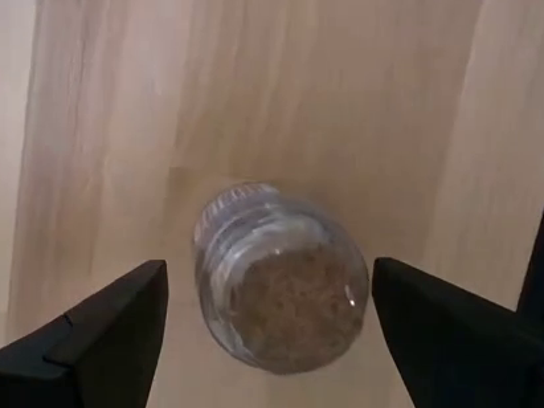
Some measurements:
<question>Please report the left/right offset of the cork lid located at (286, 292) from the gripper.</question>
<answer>Right: 0.3 cm.</answer>
